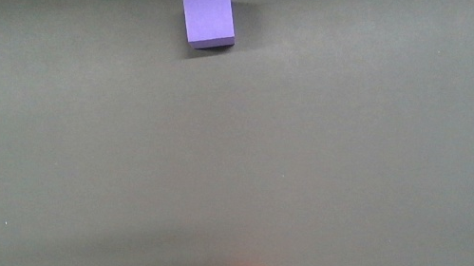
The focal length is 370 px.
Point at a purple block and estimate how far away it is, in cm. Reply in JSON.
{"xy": [208, 13], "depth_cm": 46.8}
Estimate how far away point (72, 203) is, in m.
0.581
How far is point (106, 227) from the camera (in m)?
0.587
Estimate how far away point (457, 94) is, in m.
0.538
